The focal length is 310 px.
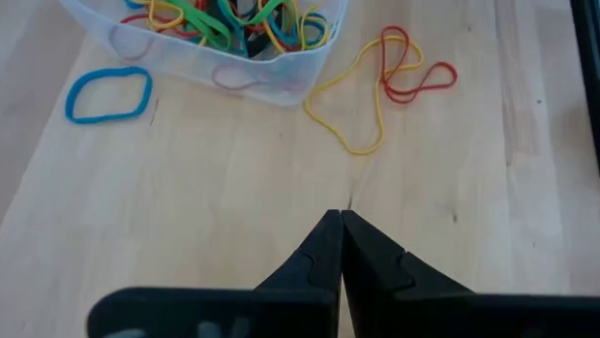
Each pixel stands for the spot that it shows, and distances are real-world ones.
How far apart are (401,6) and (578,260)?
27.5 centimetres

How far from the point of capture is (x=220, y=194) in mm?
234

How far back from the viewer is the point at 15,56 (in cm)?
24.9

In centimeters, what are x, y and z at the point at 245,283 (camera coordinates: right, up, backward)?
(-3.8, -7.9, -21.7)

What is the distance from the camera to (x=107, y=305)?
3.6cm

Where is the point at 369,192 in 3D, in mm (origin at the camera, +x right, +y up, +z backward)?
(55, -18, -248)

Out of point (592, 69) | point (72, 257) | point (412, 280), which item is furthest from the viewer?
point (592, 69)

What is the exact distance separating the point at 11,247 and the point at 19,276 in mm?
21

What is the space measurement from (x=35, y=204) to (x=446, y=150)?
318mm

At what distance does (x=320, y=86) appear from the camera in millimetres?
273

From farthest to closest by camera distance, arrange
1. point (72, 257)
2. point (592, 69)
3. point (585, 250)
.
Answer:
point (592, 69) → point (585, 250) → point (72, 257)

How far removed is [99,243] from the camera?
21.5 centimetres

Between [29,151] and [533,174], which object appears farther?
[533,174]

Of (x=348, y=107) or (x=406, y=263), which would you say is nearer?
(x=406, y=263)

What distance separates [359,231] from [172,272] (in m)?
0.173

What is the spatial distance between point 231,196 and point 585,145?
0.321 meters

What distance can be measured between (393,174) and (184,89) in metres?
0.185

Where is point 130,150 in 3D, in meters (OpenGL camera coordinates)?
(-0.129, 0.014, -0.237)

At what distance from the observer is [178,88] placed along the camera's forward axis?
25.7 centimetres

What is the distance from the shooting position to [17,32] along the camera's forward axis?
25.6 centimetres

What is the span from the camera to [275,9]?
10.10 inches

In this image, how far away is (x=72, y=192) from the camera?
22.3 cm

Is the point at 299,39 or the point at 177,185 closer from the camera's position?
the point at 177,185
